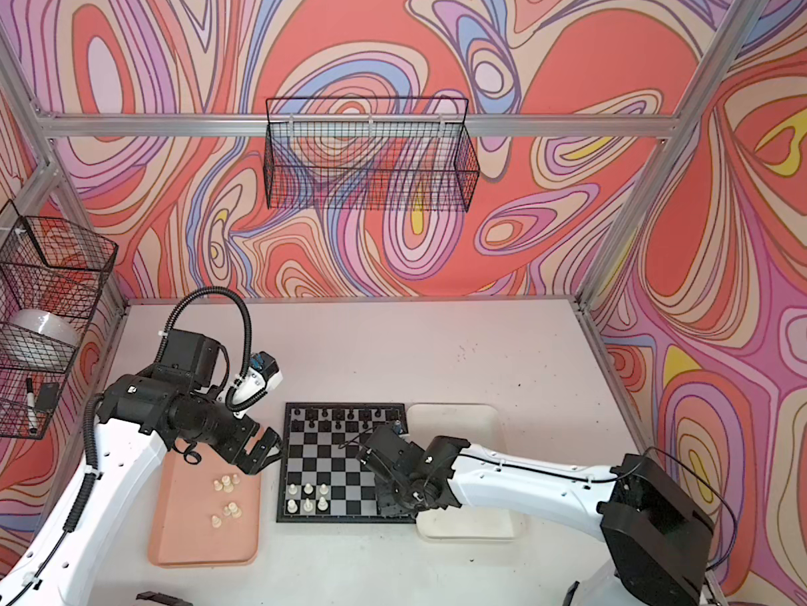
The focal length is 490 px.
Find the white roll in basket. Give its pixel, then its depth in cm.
(29, 337), 70.6 cm
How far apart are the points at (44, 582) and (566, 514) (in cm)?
48.5
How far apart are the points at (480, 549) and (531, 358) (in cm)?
47.9
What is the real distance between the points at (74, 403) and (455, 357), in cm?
85.8
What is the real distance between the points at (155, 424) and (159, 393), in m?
0.036
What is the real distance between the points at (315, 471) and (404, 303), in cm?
53.7
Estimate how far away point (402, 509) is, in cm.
76.9
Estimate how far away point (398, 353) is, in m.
1.130
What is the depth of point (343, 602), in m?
0.796
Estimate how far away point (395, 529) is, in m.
0.875
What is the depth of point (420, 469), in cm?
62.0
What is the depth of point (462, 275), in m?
1.239
